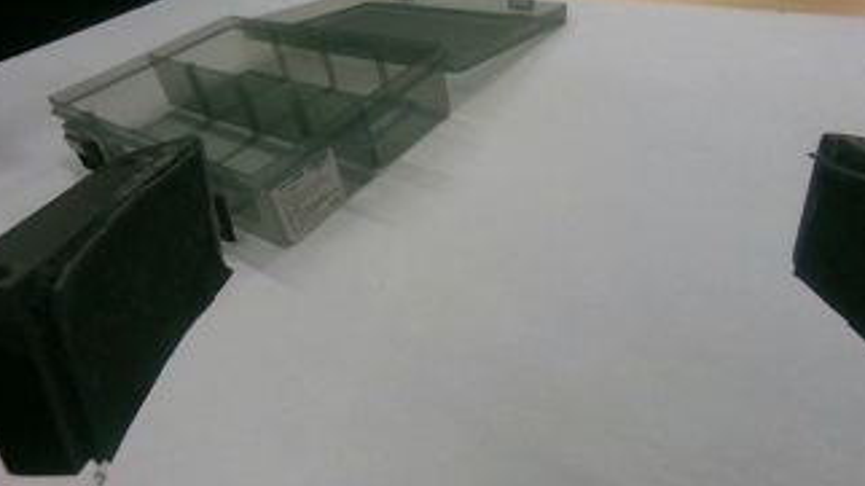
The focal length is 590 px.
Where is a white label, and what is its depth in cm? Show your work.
Pixel: (307, 194)
Edge pixels: (283, 216), (336, 175)
Size in the image = √((336 − 283)² + (216 − 175)²) = 67 px
True size ≈ 3.1 cm
Depth = focal length × true size / size in the image = 590 × 3.1 / 67 = 27.3 cm
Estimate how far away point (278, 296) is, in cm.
23.2
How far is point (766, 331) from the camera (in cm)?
18.3
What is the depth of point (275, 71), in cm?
41.6
